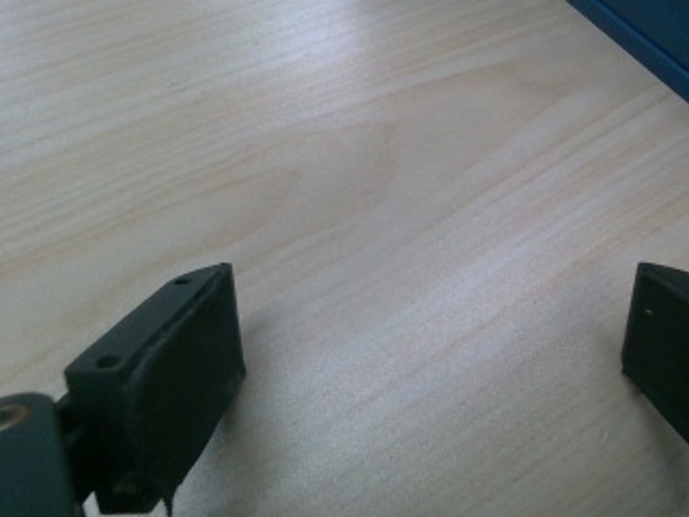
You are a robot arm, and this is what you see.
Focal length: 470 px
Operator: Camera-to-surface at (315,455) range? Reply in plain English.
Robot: 0.095 meters, roughly.
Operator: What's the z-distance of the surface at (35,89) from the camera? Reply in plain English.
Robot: It's 0.154 meters away.
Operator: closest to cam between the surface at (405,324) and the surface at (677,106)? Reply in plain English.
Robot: It's the surface at (405,324).
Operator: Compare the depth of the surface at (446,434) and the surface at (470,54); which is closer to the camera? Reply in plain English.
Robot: Looks like the surface at (446,434).
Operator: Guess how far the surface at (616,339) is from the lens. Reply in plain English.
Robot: Approximately 0.100 meters.
